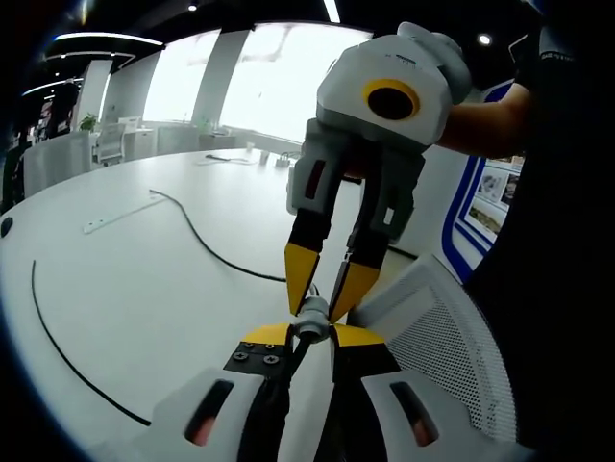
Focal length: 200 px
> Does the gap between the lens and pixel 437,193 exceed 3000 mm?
no
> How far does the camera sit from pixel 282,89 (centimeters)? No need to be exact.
223 cm
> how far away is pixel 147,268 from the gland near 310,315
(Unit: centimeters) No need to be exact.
33 cm
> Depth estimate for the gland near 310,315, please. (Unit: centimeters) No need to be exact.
12 cm
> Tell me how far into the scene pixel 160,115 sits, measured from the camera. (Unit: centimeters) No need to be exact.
279 cm
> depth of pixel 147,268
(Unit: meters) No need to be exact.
0.27 m
